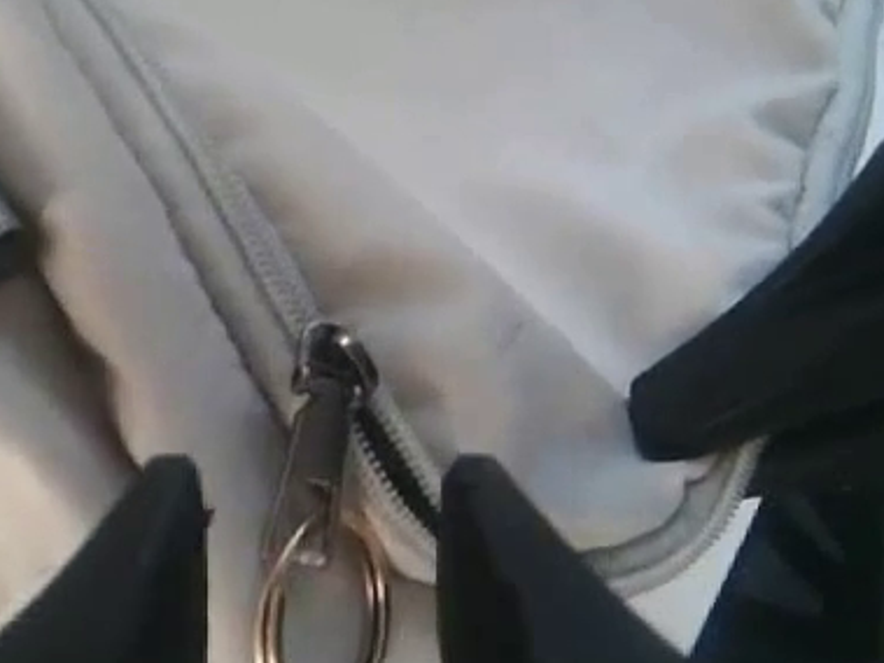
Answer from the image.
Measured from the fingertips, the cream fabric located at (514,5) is 234 mm away.
